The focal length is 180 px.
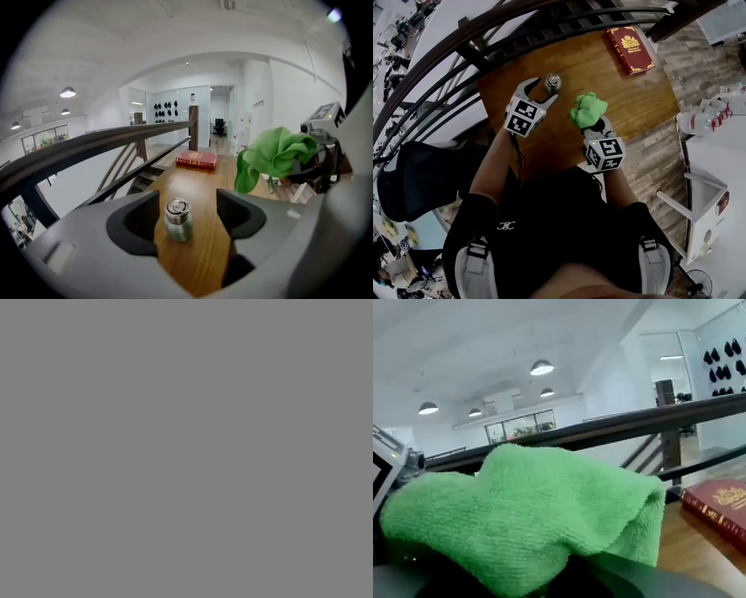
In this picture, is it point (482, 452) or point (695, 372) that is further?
point (695, 372)

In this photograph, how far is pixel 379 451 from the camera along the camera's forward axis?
10.9 centimetres

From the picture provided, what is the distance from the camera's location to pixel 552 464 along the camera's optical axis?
8.8cm

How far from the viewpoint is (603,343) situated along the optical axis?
2892 mm

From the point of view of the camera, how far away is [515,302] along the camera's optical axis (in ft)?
9.019

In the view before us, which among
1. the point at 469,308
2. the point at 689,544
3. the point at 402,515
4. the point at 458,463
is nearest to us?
the point at 402,515

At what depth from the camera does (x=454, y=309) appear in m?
2.394

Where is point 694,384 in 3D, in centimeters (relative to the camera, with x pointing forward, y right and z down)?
(297.9, 260.3, -121.0)

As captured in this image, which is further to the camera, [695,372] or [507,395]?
[507,395]

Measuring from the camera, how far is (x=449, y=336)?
9.755ft

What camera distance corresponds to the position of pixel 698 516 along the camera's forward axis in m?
0.394

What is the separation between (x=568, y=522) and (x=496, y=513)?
3.0 cm

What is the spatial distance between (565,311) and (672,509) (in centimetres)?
418.8

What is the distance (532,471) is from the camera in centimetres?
8.1

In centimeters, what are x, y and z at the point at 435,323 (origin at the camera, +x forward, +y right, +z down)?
(249.3, -225.2, -239.1)

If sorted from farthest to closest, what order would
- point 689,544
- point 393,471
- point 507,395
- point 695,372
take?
point 507,395
point 695,372
point 689,544
point 393,471

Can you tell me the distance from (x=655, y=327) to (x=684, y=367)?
97.1cm

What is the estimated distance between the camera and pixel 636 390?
288.2 centimetres

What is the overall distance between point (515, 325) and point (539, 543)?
4.358 m

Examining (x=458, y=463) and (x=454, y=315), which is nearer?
(x=458, y=463)

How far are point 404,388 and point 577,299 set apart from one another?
488.3 centimetres

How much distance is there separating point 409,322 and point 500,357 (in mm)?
2432

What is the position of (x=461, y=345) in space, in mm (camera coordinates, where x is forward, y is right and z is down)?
(3396, -2172, -2366)
